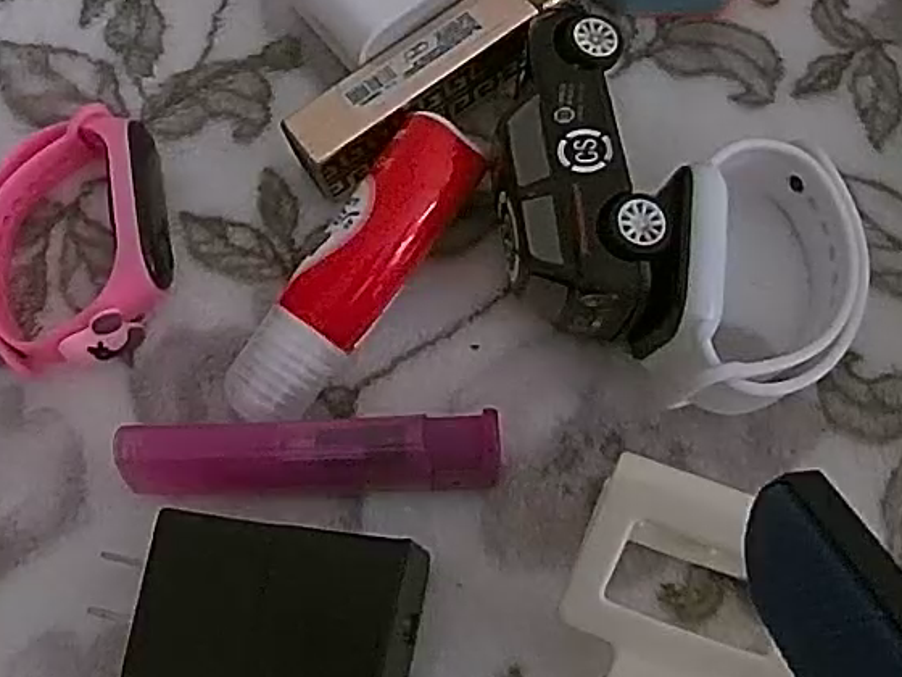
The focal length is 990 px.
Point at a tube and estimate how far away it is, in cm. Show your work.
Position in the image: (429, 168)
Endpoints: (248, 418), (458, 130)
Size in the image = sqrt((458 - 248)^2 + (418 - 130)^2) = 356 px
Physical size: about 7.5 cm
Distance = focal length * physical size / size in the image = 990 * 7.5 / 356 = 20.9 cm
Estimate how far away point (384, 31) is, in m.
0.224
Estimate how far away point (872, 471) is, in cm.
18.1
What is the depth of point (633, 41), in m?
0.237
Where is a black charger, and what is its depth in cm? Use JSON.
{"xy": [268, 626], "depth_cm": 17.0}
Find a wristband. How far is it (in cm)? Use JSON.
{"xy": [45, 160], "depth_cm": 24.2}
